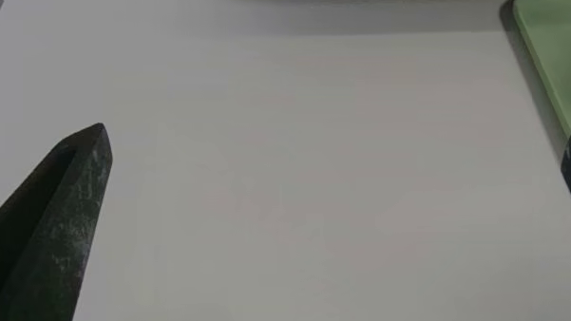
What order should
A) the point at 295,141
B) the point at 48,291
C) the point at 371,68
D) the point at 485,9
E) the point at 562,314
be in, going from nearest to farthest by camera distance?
1. the point at 48,291
2. the point at 562,314
3. the point at 295,141
4. the point at 371,68
5. the point at 485,9

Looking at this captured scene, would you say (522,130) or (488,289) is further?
(522,130)

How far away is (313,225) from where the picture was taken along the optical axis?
0.371 meters

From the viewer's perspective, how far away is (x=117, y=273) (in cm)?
35.2

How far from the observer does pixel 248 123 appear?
427 mm

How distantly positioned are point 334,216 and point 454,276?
7.9cm

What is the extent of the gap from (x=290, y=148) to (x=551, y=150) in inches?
6.85

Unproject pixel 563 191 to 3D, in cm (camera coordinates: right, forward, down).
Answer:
(17.5, 38.3, 1.9)

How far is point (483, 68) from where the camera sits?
0.459m

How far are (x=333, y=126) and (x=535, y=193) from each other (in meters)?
0.138

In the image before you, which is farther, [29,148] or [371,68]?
[371,68]

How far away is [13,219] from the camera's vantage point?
0.092 m

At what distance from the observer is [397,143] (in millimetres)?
412

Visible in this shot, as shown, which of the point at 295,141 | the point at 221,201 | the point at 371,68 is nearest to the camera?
the point at 221,201

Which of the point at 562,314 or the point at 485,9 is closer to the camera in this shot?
the point at 562,314

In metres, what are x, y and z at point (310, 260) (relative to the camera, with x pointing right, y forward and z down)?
(0.014, 0.355, 0.058)

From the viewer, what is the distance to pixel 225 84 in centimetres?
45.3

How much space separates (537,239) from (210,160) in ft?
0.685

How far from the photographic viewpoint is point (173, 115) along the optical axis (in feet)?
1.423

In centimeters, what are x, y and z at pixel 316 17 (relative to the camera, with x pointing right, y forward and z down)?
(2.6, 50.4, -11.7)

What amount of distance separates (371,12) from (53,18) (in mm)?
263

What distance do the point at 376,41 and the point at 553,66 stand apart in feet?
0.438

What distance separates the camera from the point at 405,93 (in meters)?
0.443
